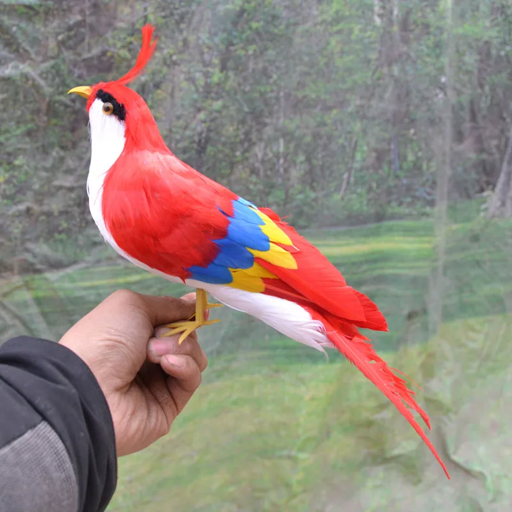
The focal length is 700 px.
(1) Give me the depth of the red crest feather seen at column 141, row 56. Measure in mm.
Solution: Looks like 419 mm.
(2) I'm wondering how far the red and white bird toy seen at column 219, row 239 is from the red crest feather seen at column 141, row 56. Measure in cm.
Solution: Around 12.3 cm, point to point.
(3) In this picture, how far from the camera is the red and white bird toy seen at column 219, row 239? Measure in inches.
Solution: Its depth is about 15.4 in.
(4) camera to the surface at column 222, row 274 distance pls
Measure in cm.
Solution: It's 39.2 cm away.
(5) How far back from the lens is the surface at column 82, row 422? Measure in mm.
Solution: That's 371 mm.
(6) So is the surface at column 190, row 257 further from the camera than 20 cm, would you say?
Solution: yes
